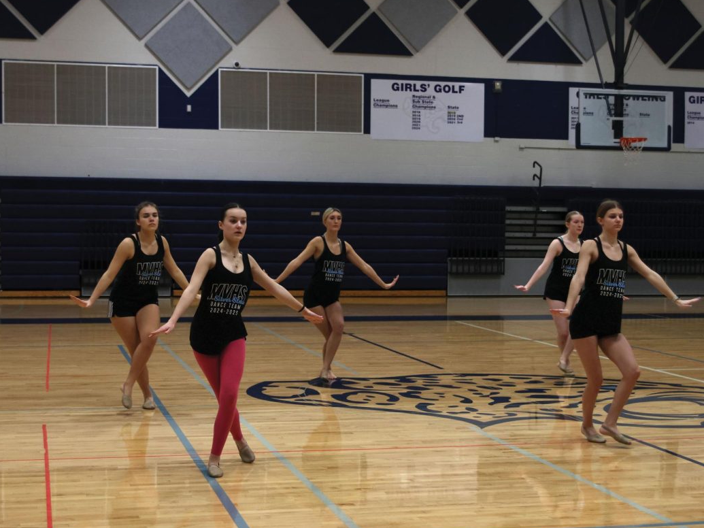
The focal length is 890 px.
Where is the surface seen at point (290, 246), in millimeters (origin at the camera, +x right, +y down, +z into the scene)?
(-1352, -379, 19327)

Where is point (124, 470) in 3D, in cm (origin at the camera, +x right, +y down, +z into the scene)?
(-138, 125, 535)

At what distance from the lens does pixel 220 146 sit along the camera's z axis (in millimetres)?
19320

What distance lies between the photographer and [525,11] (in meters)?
20.8

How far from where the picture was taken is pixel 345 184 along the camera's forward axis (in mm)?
19624

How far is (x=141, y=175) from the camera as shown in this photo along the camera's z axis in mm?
18986

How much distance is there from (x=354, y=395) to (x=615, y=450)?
2698mm

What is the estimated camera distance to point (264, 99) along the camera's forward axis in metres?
19.6

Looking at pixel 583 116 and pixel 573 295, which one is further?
pixel 583 116

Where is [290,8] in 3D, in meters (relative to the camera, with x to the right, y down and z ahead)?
(-1.38, -5.68, 19.68)

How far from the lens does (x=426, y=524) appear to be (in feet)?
14.3

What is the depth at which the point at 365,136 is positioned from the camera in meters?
20.1

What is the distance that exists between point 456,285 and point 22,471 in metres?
15.6

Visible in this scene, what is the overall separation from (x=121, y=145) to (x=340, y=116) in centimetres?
485

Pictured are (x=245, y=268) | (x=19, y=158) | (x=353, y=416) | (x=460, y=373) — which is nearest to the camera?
(x=245, y=268)

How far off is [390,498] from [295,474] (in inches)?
28.3

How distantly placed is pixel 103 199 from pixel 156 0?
447 cm

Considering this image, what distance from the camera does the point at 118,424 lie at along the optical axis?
6704mm

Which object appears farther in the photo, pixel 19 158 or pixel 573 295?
pixel 19 158

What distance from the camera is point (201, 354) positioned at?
18.0 feet

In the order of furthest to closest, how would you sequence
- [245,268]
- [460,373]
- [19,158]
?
[19,158] → [460,373] → [245,268]

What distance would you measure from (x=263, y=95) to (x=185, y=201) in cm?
295

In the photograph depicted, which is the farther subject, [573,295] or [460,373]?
[460,373]
